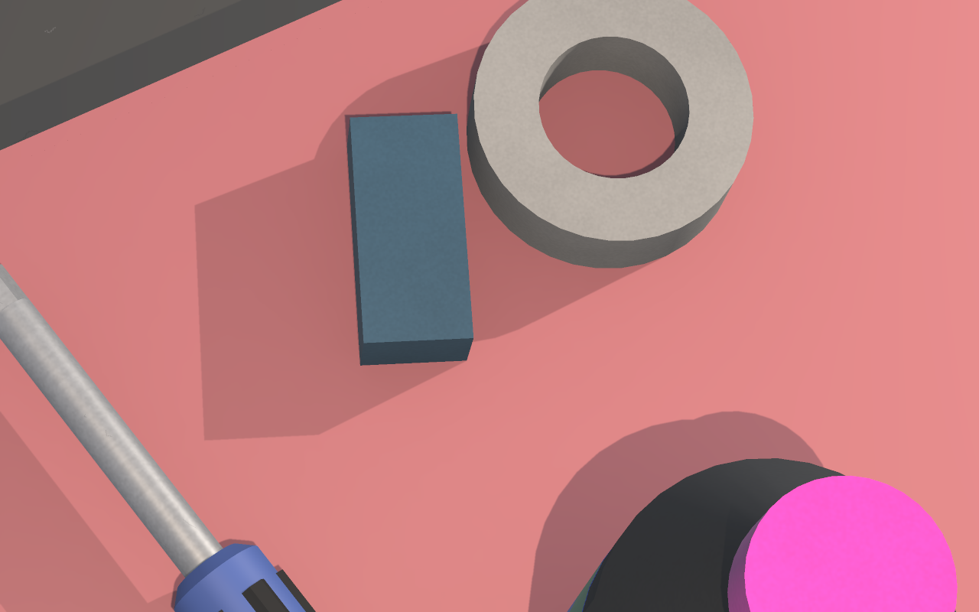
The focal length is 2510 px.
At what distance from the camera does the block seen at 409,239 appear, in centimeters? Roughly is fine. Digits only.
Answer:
52
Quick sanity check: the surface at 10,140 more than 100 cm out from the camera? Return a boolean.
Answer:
false
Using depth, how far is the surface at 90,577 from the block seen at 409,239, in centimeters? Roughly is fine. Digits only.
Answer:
9
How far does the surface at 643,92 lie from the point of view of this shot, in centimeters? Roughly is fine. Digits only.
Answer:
55
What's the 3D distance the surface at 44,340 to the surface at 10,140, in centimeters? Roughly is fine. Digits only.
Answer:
35
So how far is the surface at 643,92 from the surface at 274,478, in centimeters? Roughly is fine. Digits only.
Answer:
12
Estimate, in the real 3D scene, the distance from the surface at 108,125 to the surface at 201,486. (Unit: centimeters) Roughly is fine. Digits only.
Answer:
8
